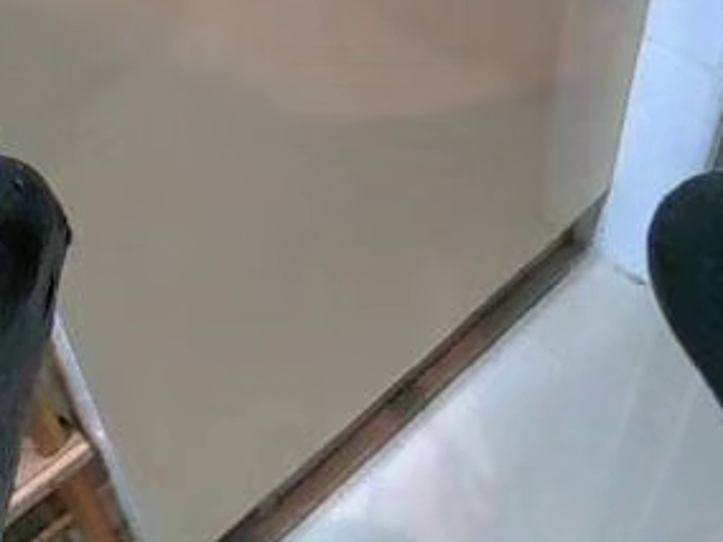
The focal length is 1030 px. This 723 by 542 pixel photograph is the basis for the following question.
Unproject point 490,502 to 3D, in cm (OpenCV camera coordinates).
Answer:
(10.6, 19.1, 90.1)

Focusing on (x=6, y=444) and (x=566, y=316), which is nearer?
(x=6, y=444)

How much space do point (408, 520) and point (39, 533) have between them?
1.038 feet

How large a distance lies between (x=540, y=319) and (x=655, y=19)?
1.025 feet

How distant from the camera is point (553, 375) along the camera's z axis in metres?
0.96

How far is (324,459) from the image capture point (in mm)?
909

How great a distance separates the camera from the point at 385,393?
0.87 m

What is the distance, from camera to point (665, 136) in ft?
2.89

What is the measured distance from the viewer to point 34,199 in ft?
0.30

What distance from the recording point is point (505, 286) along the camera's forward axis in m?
0.91

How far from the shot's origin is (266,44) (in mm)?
488

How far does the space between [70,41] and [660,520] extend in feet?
2.20

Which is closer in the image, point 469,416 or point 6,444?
point 6,444

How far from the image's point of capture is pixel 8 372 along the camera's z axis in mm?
86

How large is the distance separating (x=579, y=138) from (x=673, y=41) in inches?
4.13

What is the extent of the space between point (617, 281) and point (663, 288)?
93.2 cm

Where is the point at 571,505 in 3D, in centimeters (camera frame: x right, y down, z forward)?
(17.2, 19.1, 89.5)

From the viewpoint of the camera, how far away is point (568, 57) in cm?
73.7

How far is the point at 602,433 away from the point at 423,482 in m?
0.16

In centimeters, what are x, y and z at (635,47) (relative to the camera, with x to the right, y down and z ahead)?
(21.0, -17.4, 79.5)
